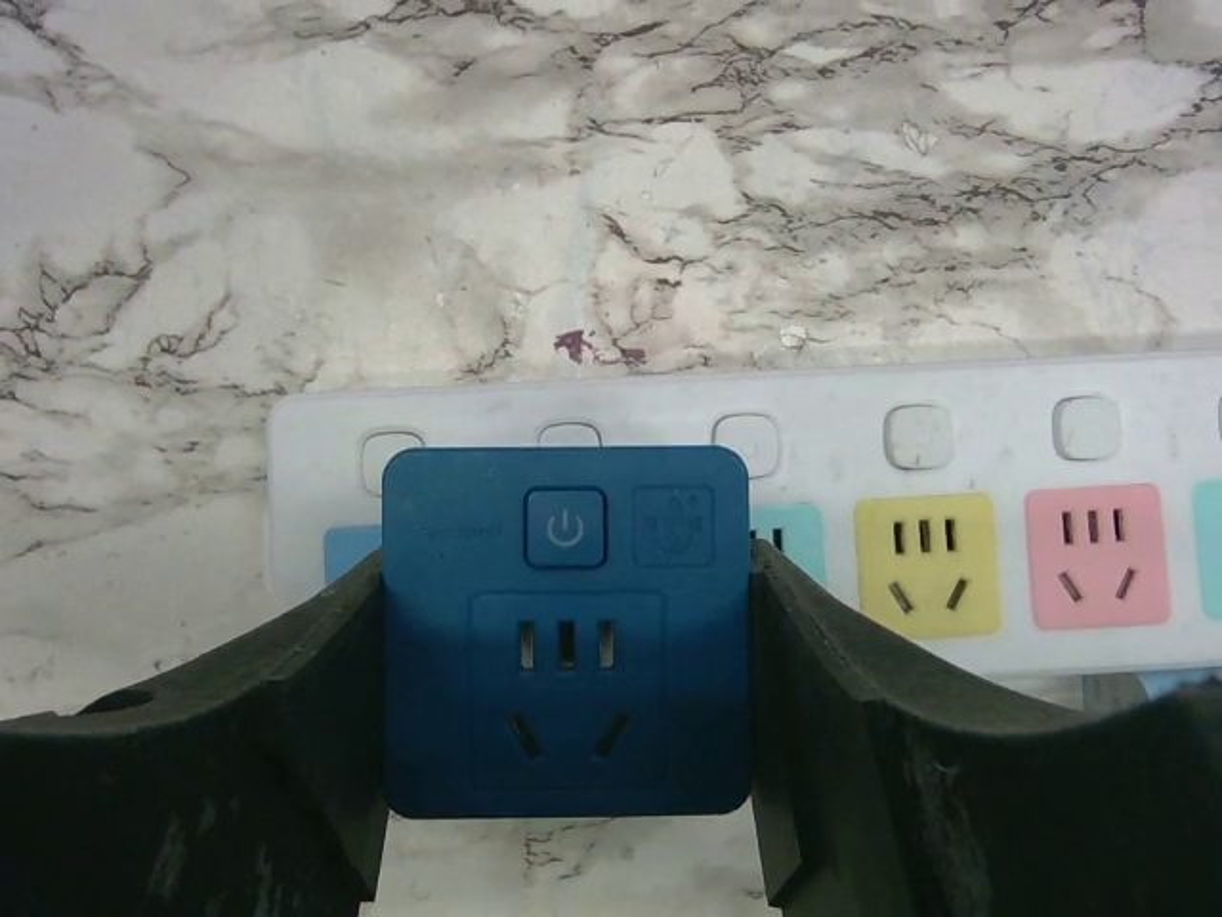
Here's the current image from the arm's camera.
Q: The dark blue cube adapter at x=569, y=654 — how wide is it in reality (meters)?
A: 0.058 m
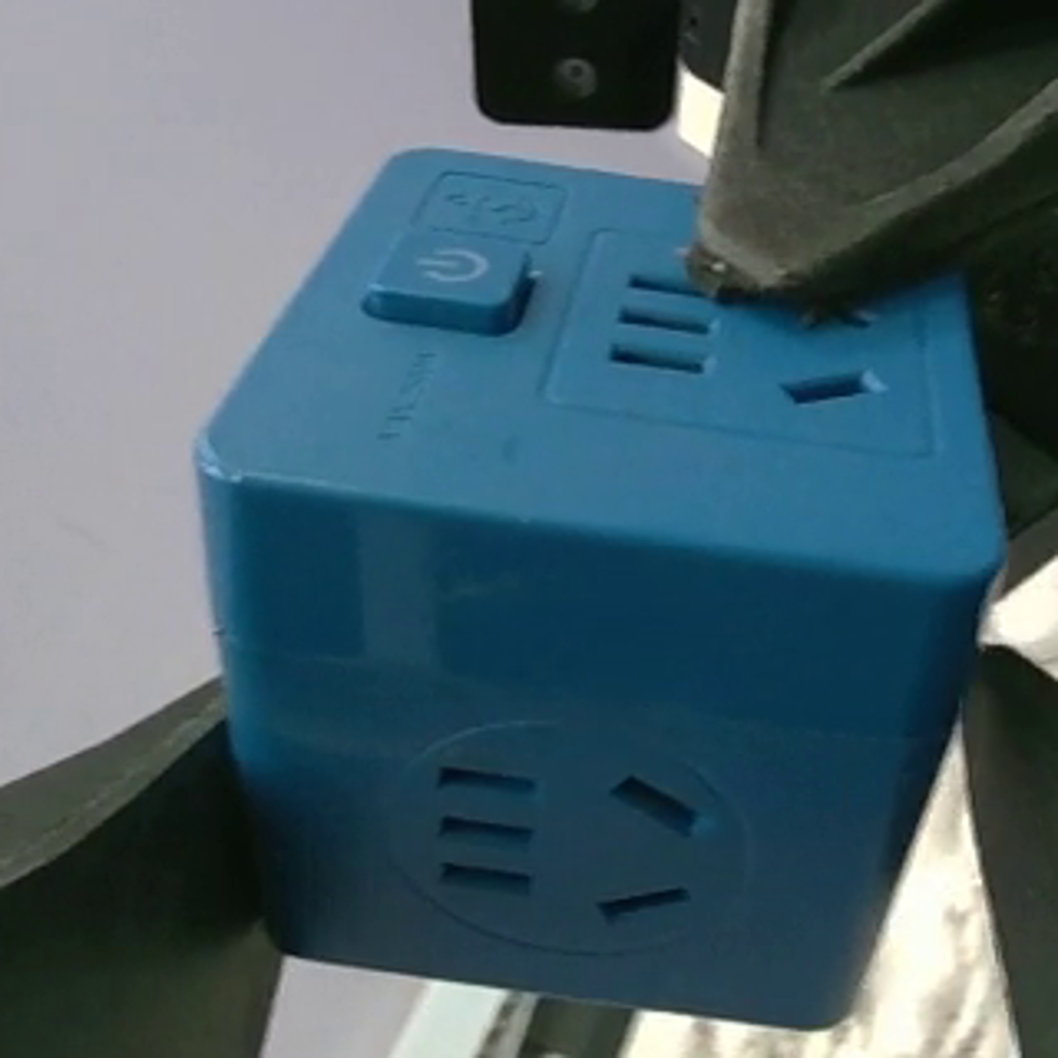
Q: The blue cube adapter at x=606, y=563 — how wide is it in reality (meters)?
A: 0.056 m
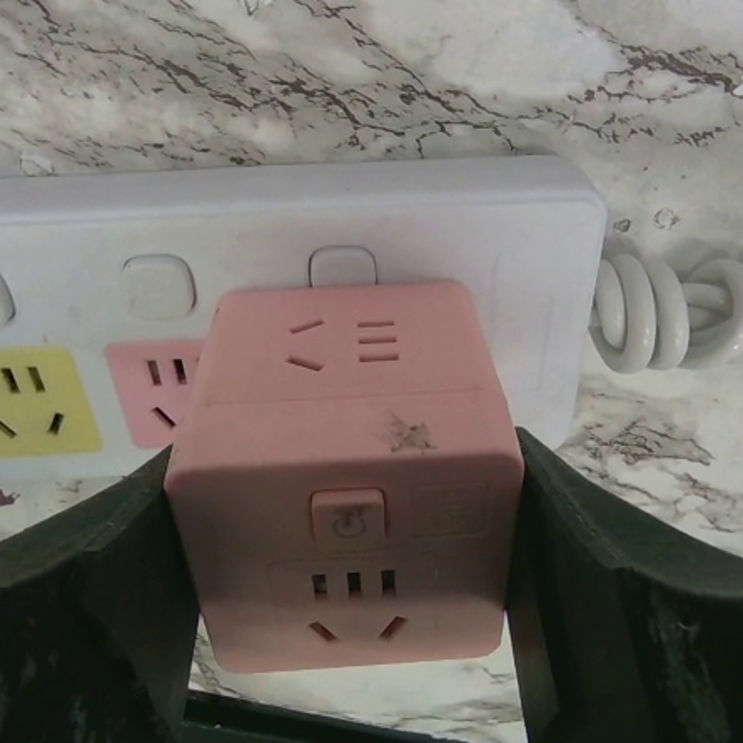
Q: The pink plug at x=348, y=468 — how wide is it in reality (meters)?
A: 0.058 m
